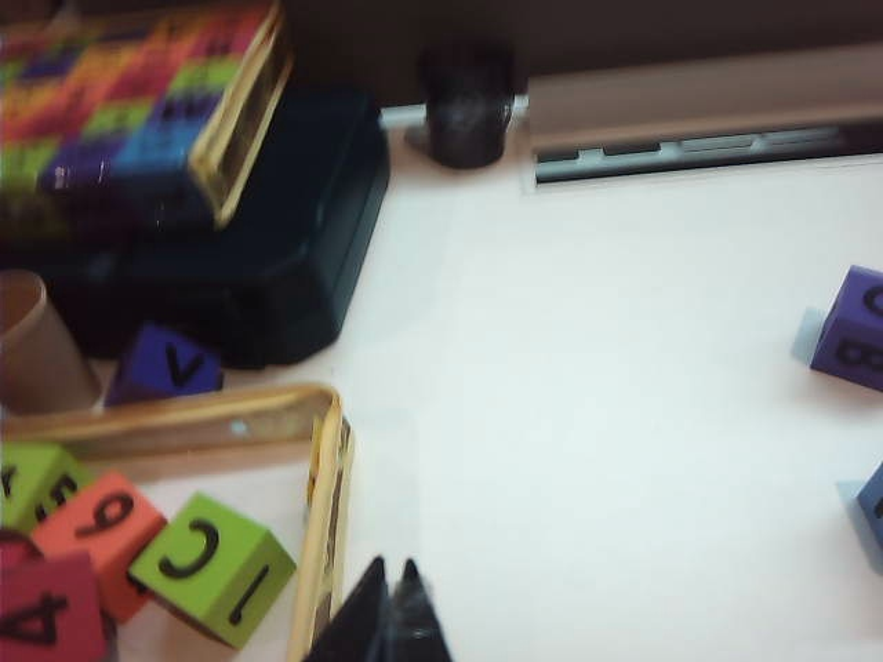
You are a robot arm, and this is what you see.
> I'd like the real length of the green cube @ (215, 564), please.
6.9 cm
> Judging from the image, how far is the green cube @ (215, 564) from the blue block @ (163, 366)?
14.5 cm
